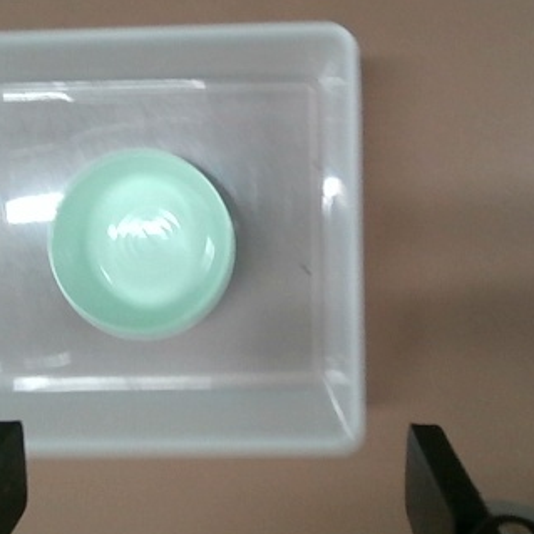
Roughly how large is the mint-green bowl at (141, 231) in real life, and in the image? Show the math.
Physical size ≈ 13.2 cm
Edge pixels: (141, 149), (141, 338)
Apparent size = 338 − 149 = 189 px
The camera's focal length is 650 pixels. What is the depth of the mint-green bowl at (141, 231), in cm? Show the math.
Distance from the camera = focal length × physical size / apparent size = 650 × 13.2 / 189 = 45.4 cm
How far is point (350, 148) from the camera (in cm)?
36.9
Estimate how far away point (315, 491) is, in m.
0.469
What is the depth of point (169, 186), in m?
0.464
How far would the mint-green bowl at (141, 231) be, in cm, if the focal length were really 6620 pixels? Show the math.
Distance from the camera = focal length × physical size / apparent size = 6620 × 13.2 / 189 = 462.3 cm
